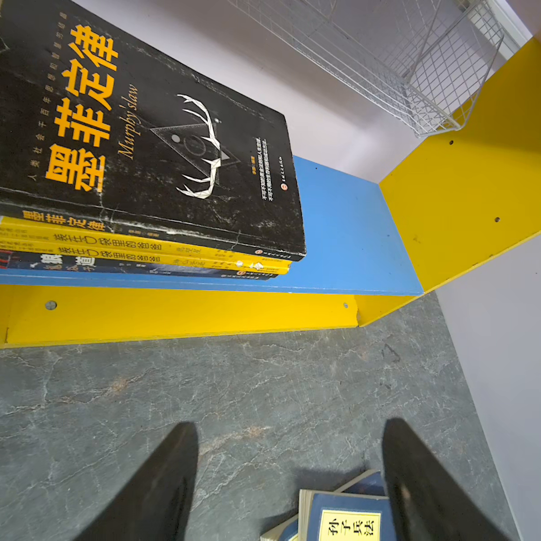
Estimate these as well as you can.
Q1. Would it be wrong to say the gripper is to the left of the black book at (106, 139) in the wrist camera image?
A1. yes

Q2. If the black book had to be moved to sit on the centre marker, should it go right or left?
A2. right

